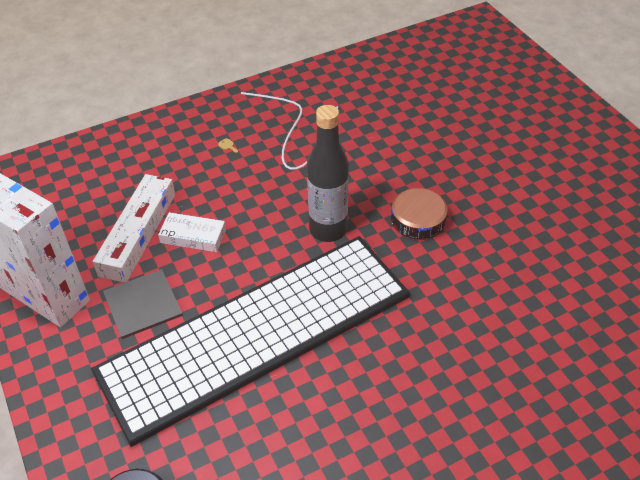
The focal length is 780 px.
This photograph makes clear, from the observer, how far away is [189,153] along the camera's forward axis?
134.1 centimetres

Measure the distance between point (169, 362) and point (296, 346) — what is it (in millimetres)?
171

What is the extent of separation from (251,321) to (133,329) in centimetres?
16.5

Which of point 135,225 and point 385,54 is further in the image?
point 385,54

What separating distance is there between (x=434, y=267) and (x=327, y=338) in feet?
0.681

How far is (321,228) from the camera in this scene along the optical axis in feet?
3.884

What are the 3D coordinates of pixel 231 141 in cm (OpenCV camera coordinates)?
(-15.3, -17.0, 135.5)

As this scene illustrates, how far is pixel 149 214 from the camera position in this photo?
3.927 ft

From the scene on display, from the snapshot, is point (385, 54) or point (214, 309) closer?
point (214, 309)

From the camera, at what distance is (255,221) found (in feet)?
4.050

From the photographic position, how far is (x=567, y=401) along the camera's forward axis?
1018 mm

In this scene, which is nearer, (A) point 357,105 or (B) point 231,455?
(B) point 231,455

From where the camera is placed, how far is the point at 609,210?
1241 mm

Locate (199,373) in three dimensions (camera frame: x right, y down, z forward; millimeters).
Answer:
(-159, 176, 1033)

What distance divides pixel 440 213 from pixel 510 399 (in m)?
0.309

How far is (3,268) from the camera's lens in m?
1.080

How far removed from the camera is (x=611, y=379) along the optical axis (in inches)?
40.91
